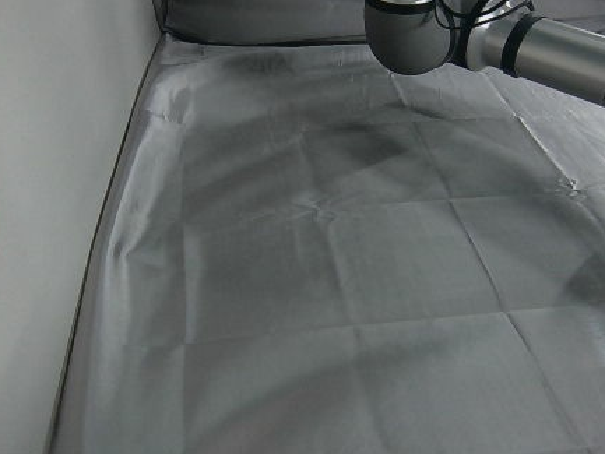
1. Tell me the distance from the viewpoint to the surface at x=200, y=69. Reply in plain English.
The distance between the lens and the surface at x=200, y=69 is 1122 millimetres.
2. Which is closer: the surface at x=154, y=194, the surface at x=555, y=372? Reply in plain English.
Looking at the surface at x=154, y=194 and the surface at x=555, y=372, what sits nearer the lens is the surface at x=555, y=372.
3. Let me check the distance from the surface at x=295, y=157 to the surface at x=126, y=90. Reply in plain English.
The Euclidean distance from the surface at x=295, y=157 to the surface at x=126, y=90 measures 276 millimetres.
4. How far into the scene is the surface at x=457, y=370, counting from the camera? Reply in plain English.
The scene depth at the surface at x=457, y=370 is 628 millimetres.
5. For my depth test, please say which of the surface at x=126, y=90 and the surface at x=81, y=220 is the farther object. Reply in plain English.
Of the surface at x=126, y=90 and the surface at x=81, y=220, the one sitting further away is the surface at x=126, y=90.
